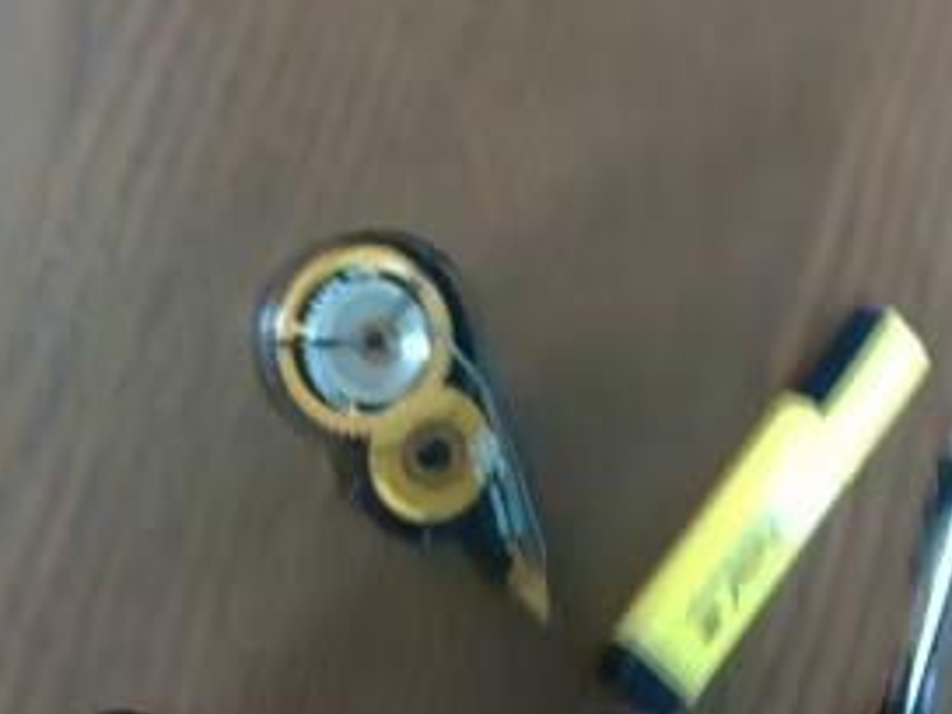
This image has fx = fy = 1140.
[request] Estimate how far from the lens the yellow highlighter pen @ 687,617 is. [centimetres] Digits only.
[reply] 27.1
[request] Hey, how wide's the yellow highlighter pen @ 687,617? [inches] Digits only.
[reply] 1.0
